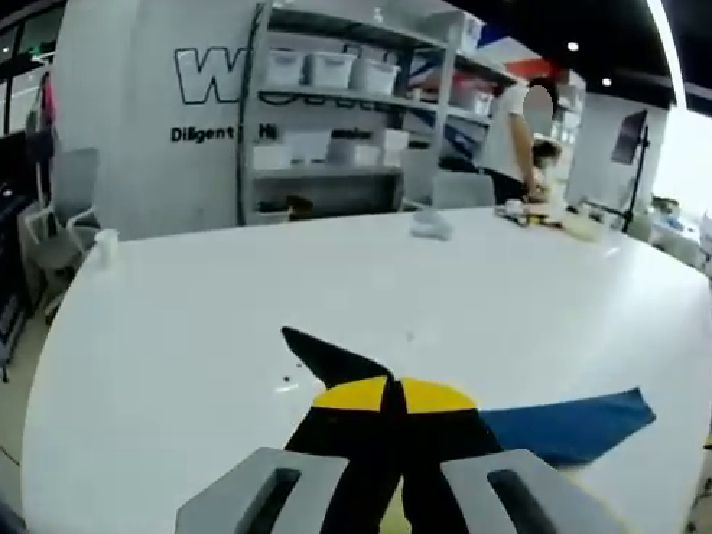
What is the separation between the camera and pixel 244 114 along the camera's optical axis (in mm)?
2082

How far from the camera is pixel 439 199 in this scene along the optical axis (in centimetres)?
129.2

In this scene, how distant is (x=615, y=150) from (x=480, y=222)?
59.34 inches

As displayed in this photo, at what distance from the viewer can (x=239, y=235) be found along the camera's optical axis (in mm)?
830

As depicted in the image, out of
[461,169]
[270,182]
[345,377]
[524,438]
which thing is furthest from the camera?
[461,169]

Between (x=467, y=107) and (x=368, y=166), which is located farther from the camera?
(x=467, y=107)

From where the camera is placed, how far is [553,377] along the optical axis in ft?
1.37

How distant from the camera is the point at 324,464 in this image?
0.06 m

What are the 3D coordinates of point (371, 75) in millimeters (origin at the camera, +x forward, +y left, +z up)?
(1826, -72, 1313)

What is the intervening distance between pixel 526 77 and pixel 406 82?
216.4 cm

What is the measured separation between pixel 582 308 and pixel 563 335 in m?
0.16

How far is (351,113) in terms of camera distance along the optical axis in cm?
251.3

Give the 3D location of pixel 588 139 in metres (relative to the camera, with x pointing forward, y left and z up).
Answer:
(3.721, -3.854, 2.105)

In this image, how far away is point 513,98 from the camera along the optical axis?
1.34 metres

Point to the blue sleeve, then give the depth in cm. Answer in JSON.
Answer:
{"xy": [568, 422], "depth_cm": 32.8}

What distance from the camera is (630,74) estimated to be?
2568 mm

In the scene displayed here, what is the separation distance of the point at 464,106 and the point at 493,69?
48.6cm

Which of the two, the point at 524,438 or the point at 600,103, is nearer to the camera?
the point at 524,438

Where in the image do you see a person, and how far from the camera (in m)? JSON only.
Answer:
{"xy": [517, 133], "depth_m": 1.354}
